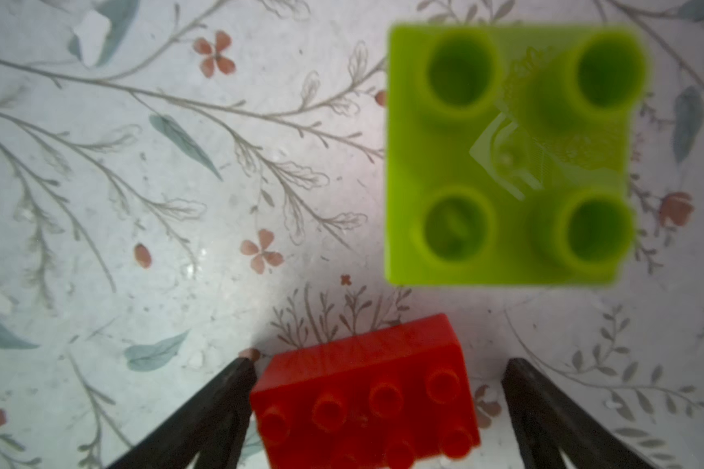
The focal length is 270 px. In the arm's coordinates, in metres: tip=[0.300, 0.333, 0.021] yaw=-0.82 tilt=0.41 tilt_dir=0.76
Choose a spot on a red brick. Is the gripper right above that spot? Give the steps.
Red brick: at (364, 399)
Going straight down, the gripper lands at: (381, 375)
Error right in the image ~ -0.004 m
Error up in the image ~ 0.003 m
Image right, in the arm's axes = (cos(yaw), sin(yaw)) = (cos(-0.82), sin(-0.82)) = (0.682, -0.731)
Image up, in the arm's axes = (-sin(yaw), cos(yaw)) = (0.731, 0.682)
Move = error right * image right + error up * image up = -0.004 * (0.682, -0.731) + 0.003 * (0.731, 0.682) = (-0.001, 0.005) m
New position = tip + move = (0.300, 0.333) + (-0.001, 0.005) = (0.299, 0.338) m
Distance to move = sqrt((-0.001)**2 + 0.005**2) = 0.005 m
Lined up (within 0.02 m)? 0.005 < 0.02, so yes
